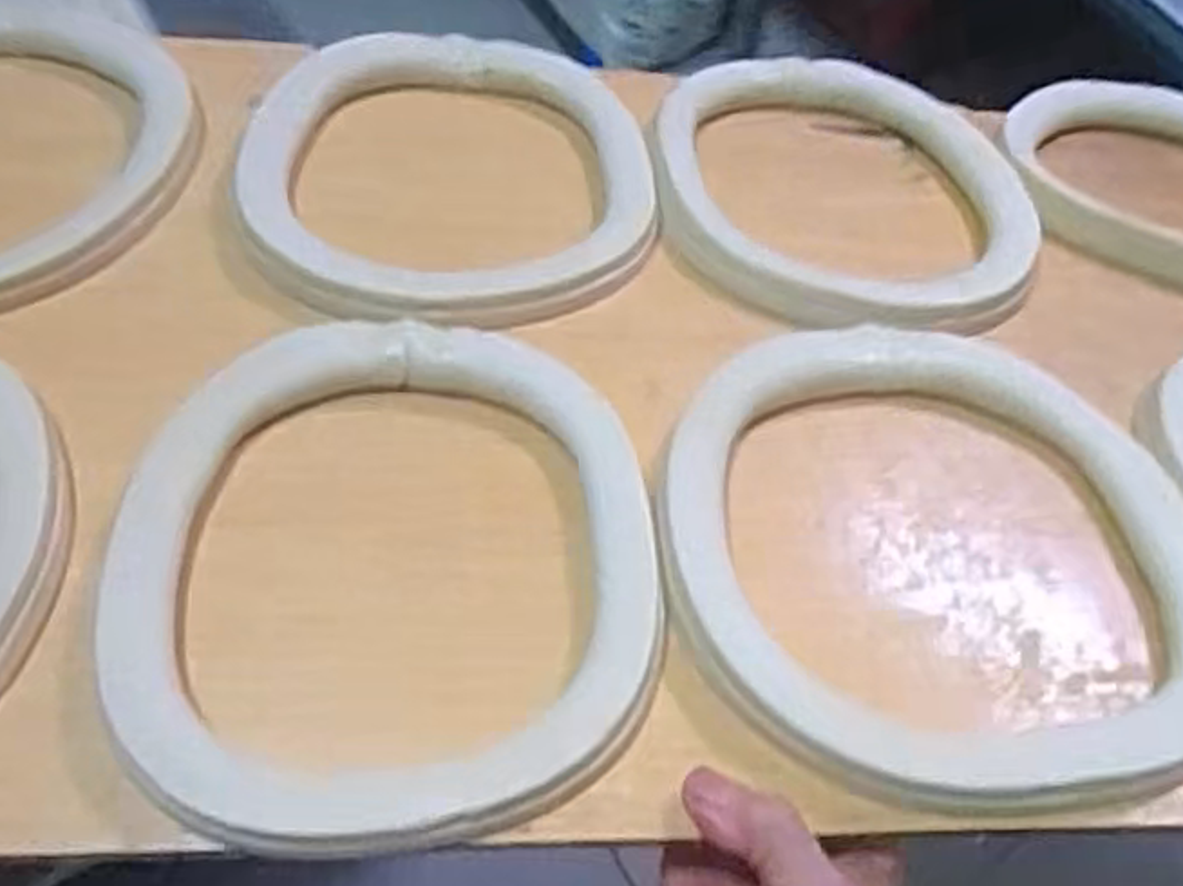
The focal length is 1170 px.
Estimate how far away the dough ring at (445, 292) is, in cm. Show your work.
Edge pixels: (231, 185), (656, 185)
Real span ≈ 19.4 cm
Span in the image = 656 - 231 = 425 px
Depth = focal length * real span / span in the image = 1170 * 19.4 / 425 = 53.4 cm
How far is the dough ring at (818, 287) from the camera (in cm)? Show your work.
Edge pixels: (658, 195), (1029, 195)
Real span ≈ 17.4 cm
Span in the image = 1029 - 658 = 371 px
Depth = focal length * real span / span in the image = 1170 * 17.4 / 371 = 54.9 cm
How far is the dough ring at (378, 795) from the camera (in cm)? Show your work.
Edge pixels: (93, 597), (662, 594)
Real span ≈ 19.9 cm
Span in the image = sqrt((662 - 93)^2 + (597 - 594)^2) = 569 px
Depth = focal length * real span / span in the image = 1170 * 19.9 / 569 = 40.9 cm
